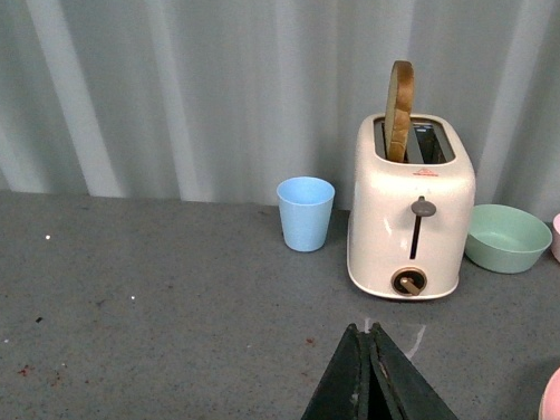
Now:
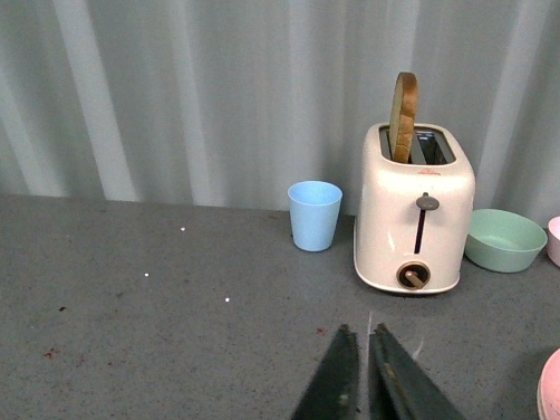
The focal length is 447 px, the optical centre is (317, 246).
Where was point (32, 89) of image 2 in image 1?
[5, 81]
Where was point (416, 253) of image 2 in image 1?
[412, 258]
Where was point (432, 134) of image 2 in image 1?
[430, 126]
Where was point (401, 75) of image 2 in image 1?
[396, 64]
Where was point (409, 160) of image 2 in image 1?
[405, 157]
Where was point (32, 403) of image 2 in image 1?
out of view
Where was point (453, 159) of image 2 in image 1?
[452, 156]
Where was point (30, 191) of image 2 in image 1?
[11, 187]
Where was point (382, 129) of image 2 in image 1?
[377, 120]
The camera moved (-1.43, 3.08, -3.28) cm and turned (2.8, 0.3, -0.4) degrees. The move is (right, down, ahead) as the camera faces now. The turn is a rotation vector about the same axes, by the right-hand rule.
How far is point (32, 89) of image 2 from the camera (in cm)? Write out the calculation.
Same point in image 1: (5, 81)
Lens distortion: small
Corrected for the turn = (5, 81) rotated by (-2.8, -0.3, 0.4) degrees = (8, 103)
Shift in x = 8 - 32 = -24 px
Pixels from centre = 8 - 317 = -309 px
Depth = (focal length * move right - pixels from centre * move ahead) / shift = (447 * (-1.43) - (-309) * (-3.28)) / (-24) = (-639.21 - 1013.52) / (-24) = -1652.73 / (-24) = 68.9 cm
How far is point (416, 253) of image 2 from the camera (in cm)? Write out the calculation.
Same point in image 1: (412, 258)
Lens distortion: small
Corrected for the turn = (412, 258) rotated by (-2.8, -0.3, 0.4) degrees = (410, 281)
Shift in y = 281 - 253 = 28 px
Pixels from centre = 281 - 246 = 35 px
Depth = (focal length * move down - pixels from centre * move ahead) / shift = (447 * 3.08 - 35 * (-3.28)) / 28 = (1376.76 - (-114.8)) / 28 = 1491.56 / 28 = 53.3 cm
